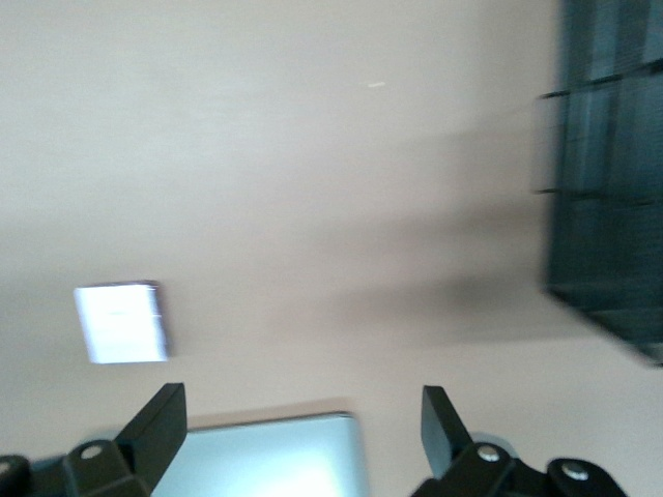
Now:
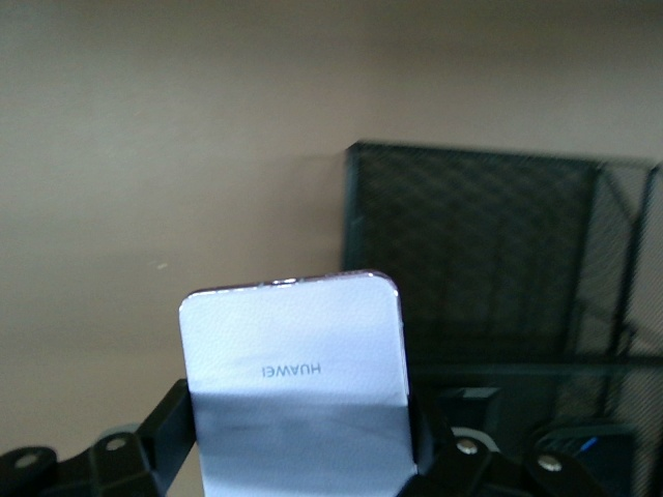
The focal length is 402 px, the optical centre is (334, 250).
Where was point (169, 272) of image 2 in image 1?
[381, 88]
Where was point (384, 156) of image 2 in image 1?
out of view
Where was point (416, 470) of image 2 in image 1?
on the gripper
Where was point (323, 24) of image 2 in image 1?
out of view
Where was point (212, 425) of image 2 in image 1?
moved
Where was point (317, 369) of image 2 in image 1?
out of view
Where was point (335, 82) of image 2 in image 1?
out of view
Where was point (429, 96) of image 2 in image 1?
out of view
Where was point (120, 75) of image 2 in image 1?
out of view
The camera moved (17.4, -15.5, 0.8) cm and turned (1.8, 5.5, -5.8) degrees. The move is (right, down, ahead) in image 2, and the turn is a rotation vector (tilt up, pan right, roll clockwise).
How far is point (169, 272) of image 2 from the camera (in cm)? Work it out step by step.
In image 1: (381, 88)
Lens distortion: small
Without the rotation = (381, 88) rotated by (-1.8, -5.5, 5.8) degrees = (357, 107)
Parallax in x = 357 - 169 = 188 px
Pixels from centre = 357 - 334 = 23 px
Depth = (focal length · move right - pixels from centre · move ahead) / parallax = (402 · 17.4 - 23 · 0.8) / 188 = (6994.8 - 18.4) / 188 = 6976.4 / 188 = 37.1 cm
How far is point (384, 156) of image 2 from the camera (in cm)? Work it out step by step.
In image 1: out of view, so can't triangulate
Depth by eye ≈ 36.1 cm
